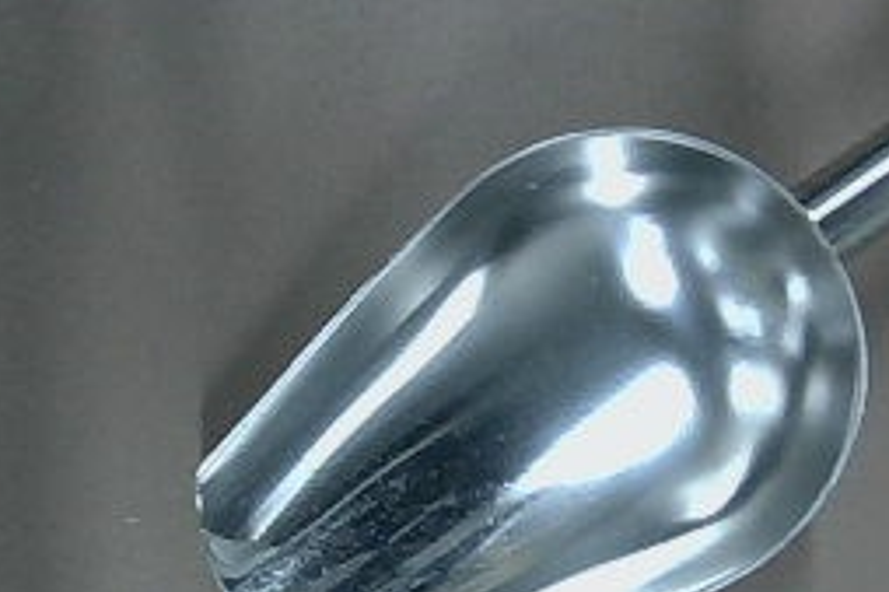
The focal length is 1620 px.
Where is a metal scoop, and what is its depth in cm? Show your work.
Location: (582, 404)
Edge pixels: (653, 130), (831, 487)
Size in the image = sqrt((831 - 653)^2 + (487 - 130)^2) = 399 px
Actual size: about 8.2 cm
Distance = focal length * actual size / size in the image = 1620 * 8.2 / 399 = 33.3 cm
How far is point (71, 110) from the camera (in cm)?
36.6
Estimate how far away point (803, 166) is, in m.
0.375
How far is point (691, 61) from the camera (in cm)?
37.2
